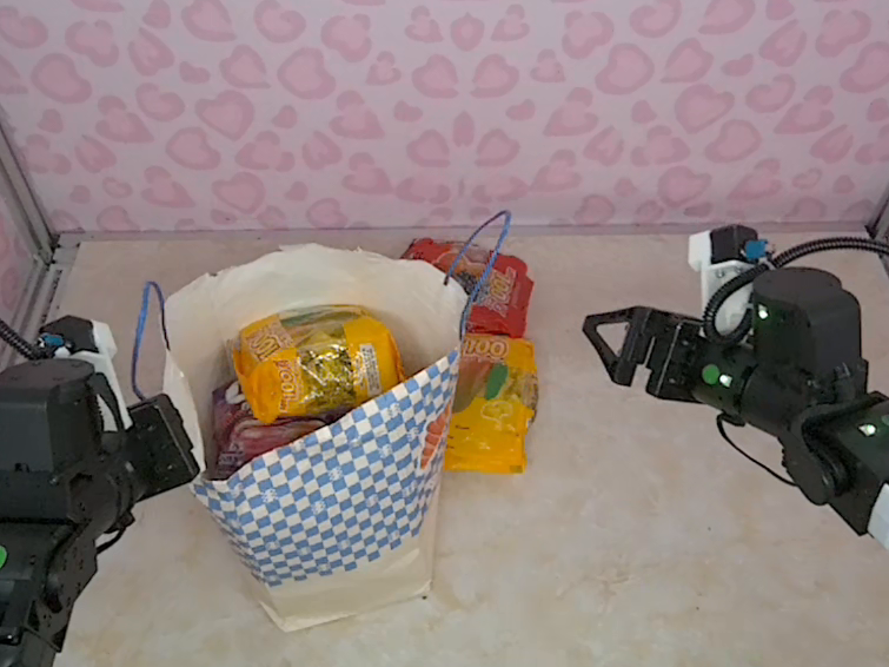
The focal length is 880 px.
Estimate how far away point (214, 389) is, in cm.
92.7
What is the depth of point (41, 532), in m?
0.496
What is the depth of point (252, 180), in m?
1.196
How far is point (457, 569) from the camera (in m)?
0.921
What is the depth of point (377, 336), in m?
0.837
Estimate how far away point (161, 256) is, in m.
1.211
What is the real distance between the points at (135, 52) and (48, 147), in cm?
20.0
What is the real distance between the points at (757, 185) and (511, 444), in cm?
54.8
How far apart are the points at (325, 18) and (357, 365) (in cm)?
43.5
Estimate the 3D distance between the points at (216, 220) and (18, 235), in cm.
26.5
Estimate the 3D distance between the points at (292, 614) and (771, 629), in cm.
48.2
